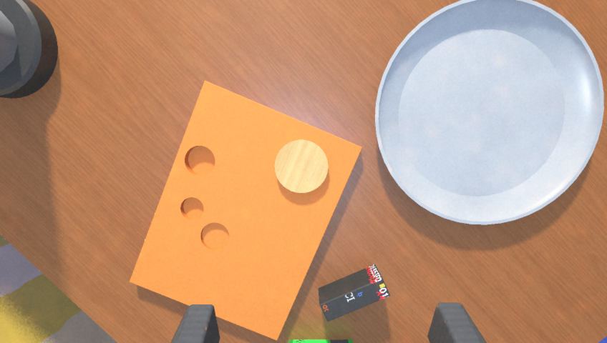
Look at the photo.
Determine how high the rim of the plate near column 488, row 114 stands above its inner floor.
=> 1 cm
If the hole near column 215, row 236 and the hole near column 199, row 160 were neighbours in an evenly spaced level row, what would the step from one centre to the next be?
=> 7 cm
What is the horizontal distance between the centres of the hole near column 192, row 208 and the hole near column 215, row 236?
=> 3 cm
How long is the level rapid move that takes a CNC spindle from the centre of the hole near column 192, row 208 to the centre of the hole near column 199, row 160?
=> 4 cm
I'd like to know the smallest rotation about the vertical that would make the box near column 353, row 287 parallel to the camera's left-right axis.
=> 24°
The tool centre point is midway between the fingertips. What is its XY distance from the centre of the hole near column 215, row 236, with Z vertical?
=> 9 cm
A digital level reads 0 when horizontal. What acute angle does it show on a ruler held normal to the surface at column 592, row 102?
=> 54°
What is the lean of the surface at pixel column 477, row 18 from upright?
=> 66°
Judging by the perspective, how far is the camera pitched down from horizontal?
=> 84°
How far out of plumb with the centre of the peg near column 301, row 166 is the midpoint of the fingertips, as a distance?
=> 5 cm
